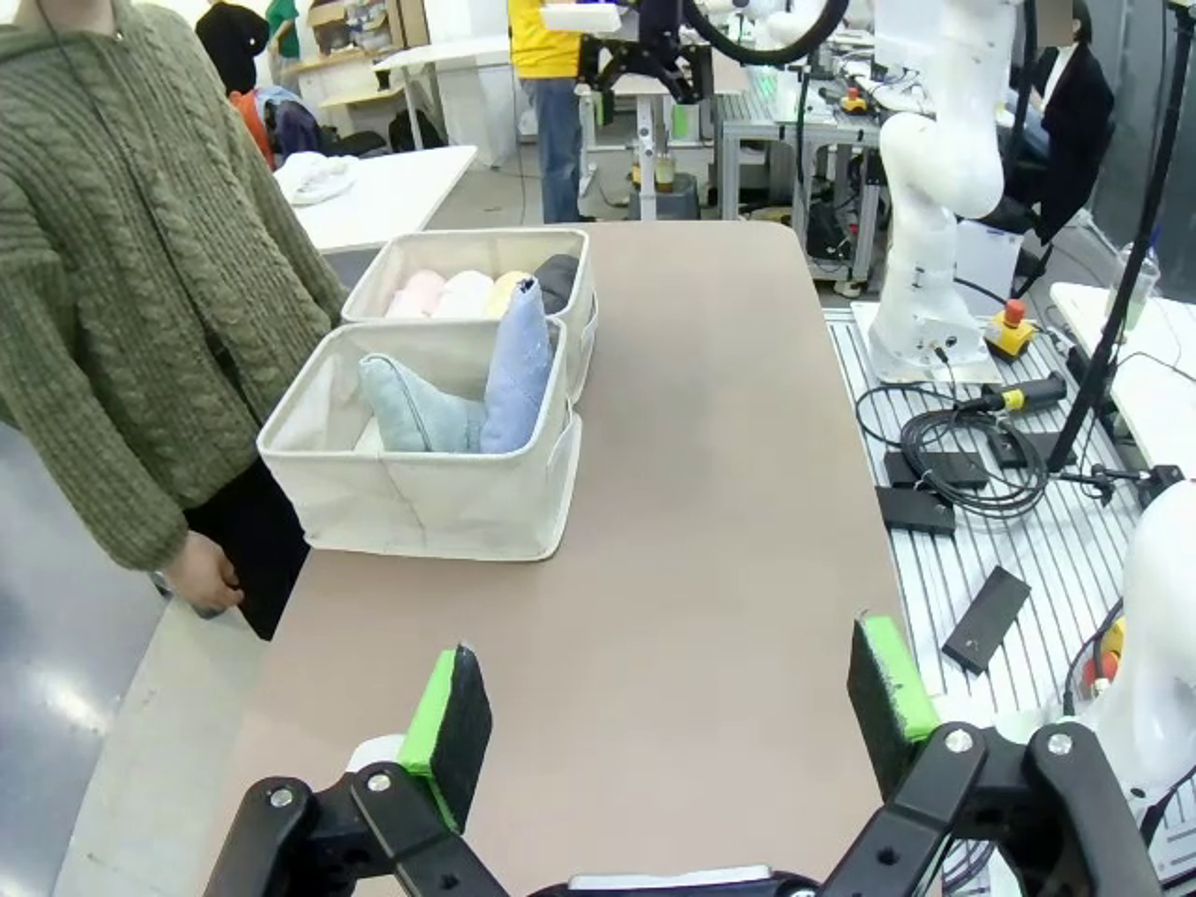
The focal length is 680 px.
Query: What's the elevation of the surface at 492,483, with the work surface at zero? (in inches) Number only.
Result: 4.4
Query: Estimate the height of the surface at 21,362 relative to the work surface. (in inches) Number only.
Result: 12.3
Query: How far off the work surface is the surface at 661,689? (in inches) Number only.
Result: 0.0
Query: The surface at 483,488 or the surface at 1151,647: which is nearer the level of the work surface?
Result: surface at 483,488
